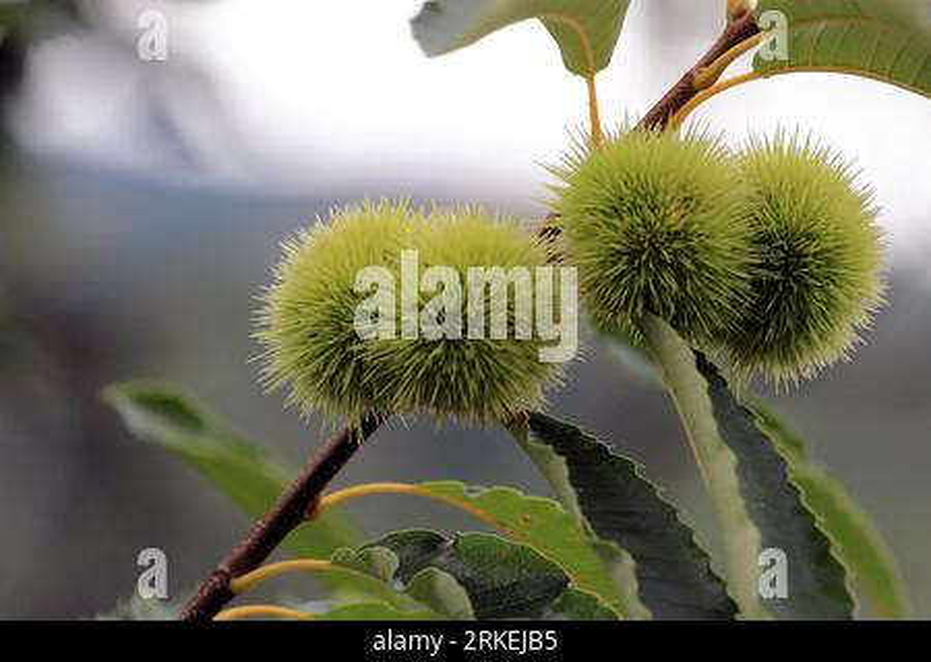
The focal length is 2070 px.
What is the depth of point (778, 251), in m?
0.643
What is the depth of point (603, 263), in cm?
63.3
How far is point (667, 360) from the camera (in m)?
0.609
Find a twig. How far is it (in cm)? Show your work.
Position in the image: (280, 520)
Endpoints: (189, 619), (371, 416)
Size in pixels = sqrt((371 - 189)**2 + (619 - 416)**2) = 273 px
Actual size ~ 8.7 cm
Distance = focal length * actual size / size in pixels = 2070 * 8.7 / 273 = 66.0 cm
